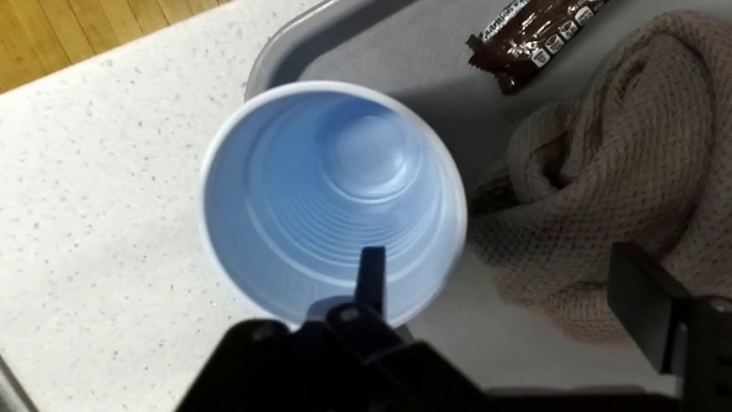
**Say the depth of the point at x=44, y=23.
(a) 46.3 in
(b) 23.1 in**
(a) 46.3 in

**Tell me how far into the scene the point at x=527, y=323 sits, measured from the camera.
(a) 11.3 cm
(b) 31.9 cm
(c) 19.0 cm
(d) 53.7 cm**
(b) 31.9 cm

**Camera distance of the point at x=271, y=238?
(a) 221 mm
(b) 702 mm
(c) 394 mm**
(a) 221 mm

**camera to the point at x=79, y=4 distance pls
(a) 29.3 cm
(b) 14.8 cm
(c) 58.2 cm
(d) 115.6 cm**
(d) 115.6 cm

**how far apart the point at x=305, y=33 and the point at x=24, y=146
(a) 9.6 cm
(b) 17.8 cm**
(b) 17.8 cm

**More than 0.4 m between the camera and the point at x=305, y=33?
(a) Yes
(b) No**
(b) No

